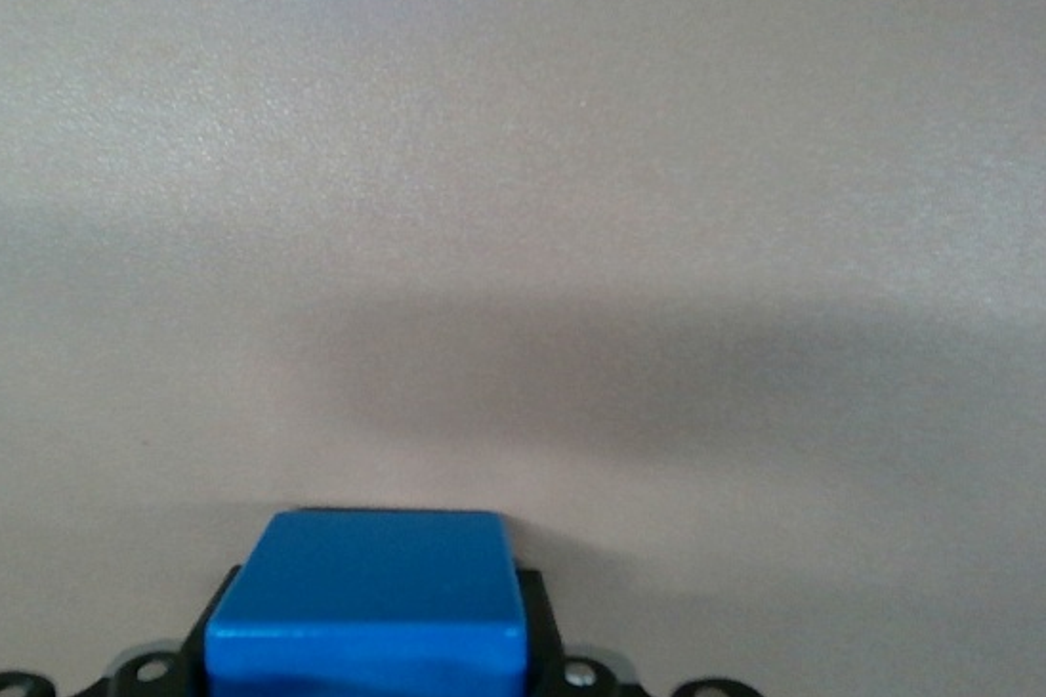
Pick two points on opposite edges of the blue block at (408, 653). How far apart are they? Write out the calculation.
Physical size ≈ 4.8 cm
Opposite edges: (207, 653), (525, 653)
Size in the image = 525 − 207 = 318 px
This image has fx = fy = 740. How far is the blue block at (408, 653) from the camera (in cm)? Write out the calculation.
Distance = focal length × physical size ÷ size in the image = 740 × 4.8 ÷ 318 = 11.2 cm
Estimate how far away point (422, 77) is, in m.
0.144
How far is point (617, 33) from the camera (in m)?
0.140
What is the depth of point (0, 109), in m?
0.152
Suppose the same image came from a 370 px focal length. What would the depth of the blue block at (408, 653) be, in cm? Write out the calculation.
Distance = focal length × physical size ÷ size in the image = 370 × 4.8 ÷ 318 = 5.6 cm
